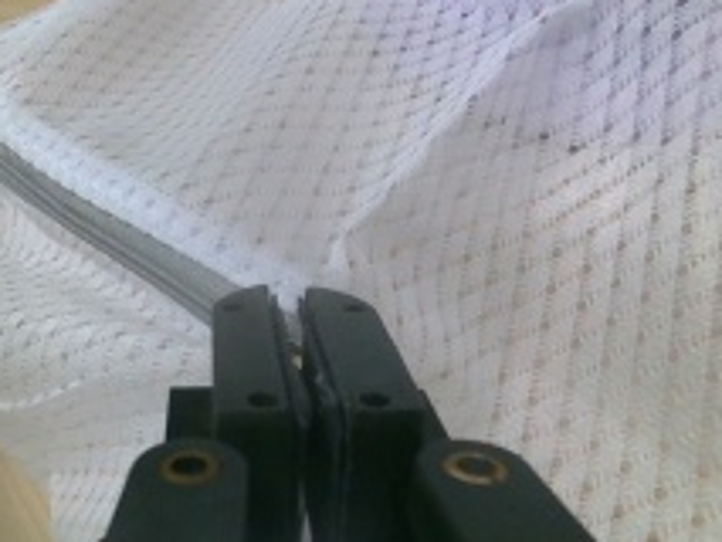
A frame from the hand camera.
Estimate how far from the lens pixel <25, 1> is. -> 16.7 inches
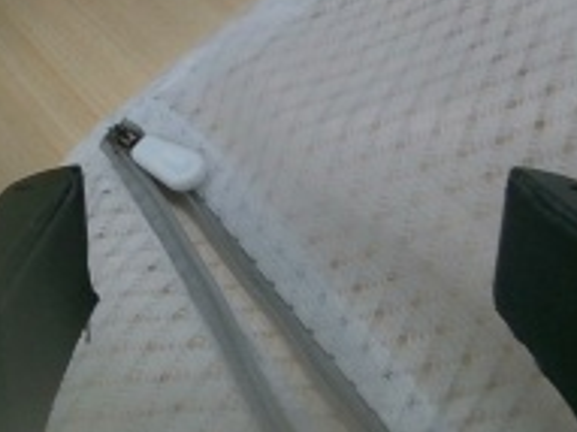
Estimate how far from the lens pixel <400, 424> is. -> 5.1 inches
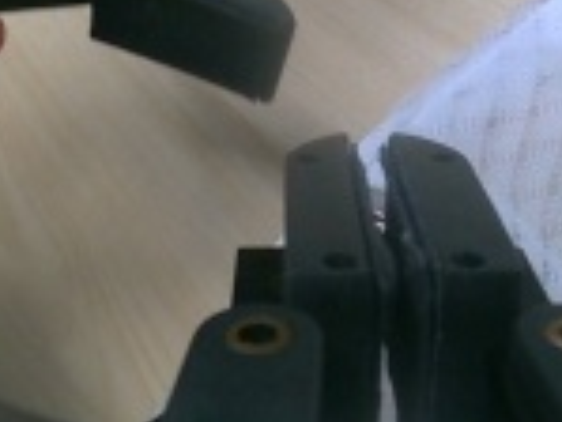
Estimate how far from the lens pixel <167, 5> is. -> 6.2 inches
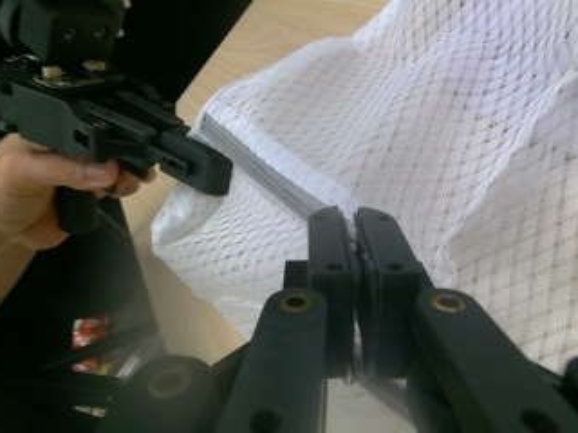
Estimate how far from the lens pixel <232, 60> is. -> 17.4 inches
